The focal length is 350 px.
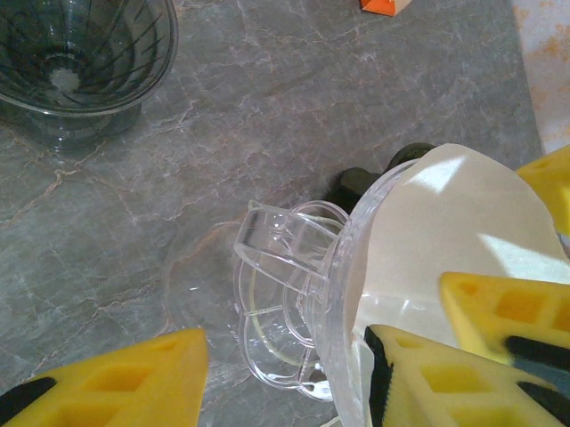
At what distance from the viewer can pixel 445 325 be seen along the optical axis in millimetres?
151

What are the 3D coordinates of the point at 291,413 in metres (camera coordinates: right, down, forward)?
(0.009, 0.164, 0.286)

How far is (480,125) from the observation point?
0.474 metres

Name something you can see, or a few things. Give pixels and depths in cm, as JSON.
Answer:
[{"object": "dark grey dripper", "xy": [80, 53], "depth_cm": 22.2}, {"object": "white paper filter", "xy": [445, 222], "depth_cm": 13.5}]

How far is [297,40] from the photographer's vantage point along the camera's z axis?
1.081 feet

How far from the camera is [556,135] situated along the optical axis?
1.933ft

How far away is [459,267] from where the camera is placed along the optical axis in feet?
0.468

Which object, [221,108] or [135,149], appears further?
[221,108]

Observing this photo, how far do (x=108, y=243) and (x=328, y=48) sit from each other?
0.893 feet

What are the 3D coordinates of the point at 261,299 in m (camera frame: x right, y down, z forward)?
(-0.015, 0.068, 0.279)

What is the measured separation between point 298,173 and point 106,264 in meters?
0.171

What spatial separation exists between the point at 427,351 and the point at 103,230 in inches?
8.55

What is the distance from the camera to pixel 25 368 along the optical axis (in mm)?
203

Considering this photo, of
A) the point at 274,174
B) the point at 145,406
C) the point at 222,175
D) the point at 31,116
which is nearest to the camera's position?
the point at 145,406

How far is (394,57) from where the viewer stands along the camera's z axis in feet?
1.307

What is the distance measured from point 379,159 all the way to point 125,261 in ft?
0.865

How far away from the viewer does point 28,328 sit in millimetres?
206

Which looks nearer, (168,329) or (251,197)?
(168,329)
